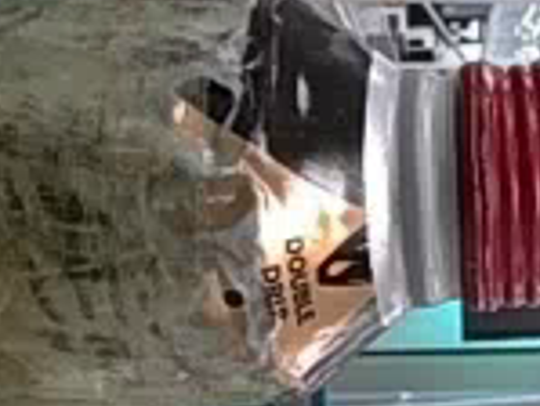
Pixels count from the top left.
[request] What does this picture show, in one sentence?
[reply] It is a blurry close-up of a shiny, clear, black and pale orange item with printed lettering, between a mottled grey-green area on the left and pale and dark red ridged bands on the right.
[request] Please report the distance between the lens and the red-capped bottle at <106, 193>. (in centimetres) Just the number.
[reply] 11.5
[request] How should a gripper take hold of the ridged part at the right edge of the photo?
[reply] Close gently and evenly on the ridges, which should give better grip than the shiny part beside them.
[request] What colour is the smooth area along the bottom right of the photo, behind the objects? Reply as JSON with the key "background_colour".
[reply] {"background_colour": "teal"}
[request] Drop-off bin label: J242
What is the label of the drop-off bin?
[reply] The drop-off bin is labelled J242.
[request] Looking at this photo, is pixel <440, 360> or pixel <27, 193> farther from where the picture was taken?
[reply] pixel <440, 360>
